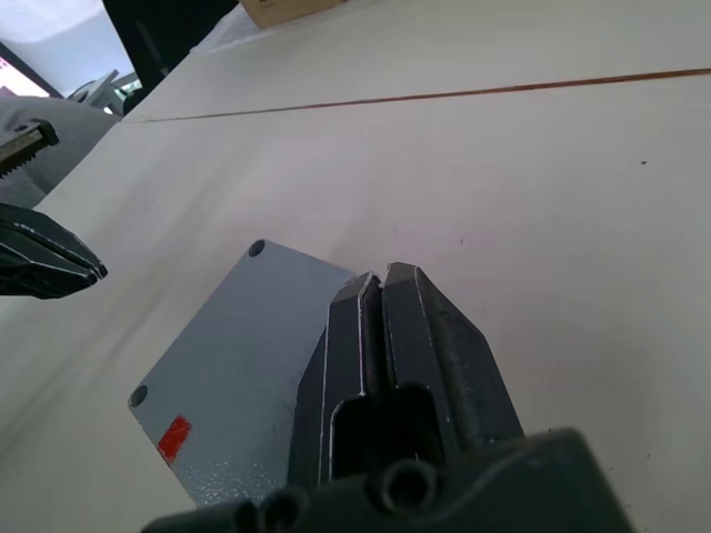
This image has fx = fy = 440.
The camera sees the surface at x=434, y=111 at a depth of 9.5in.
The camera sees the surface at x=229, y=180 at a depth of 11.0in.
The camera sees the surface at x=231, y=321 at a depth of 5.1in.
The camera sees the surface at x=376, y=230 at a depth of 7.5in.
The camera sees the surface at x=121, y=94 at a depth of 43.3in.
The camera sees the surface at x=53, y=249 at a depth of 7.6in.
